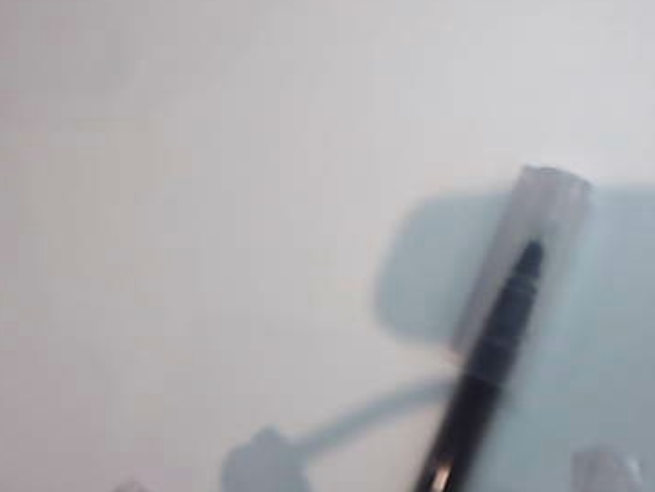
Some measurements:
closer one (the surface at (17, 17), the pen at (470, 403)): The pen at (470, 403).
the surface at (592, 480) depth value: 12.8 centimeters.
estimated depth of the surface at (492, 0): 15.2 centimeters.
